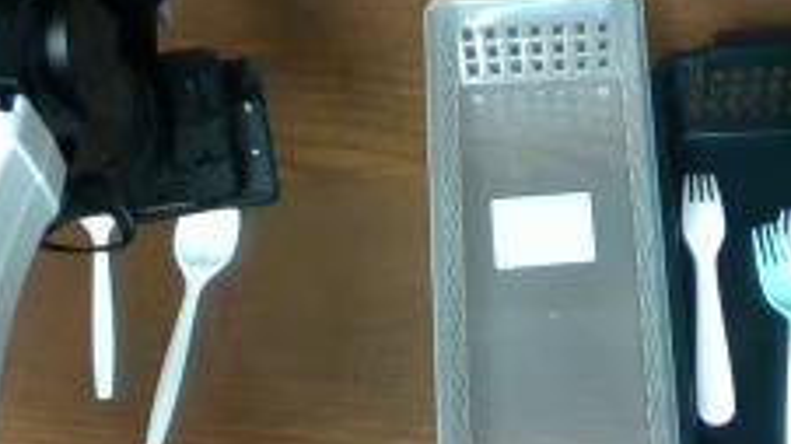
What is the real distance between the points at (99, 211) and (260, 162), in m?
0.071
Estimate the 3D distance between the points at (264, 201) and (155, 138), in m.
0.060
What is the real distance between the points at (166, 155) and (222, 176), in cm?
2.5
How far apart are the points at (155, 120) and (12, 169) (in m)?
0.168
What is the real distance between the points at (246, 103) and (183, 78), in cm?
3.1
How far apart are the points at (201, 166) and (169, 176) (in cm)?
1.4
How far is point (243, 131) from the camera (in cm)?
69.9
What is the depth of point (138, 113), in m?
0.628
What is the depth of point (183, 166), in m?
0.677
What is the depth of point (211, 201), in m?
0.681
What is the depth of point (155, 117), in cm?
65.2
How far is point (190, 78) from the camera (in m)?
0.681
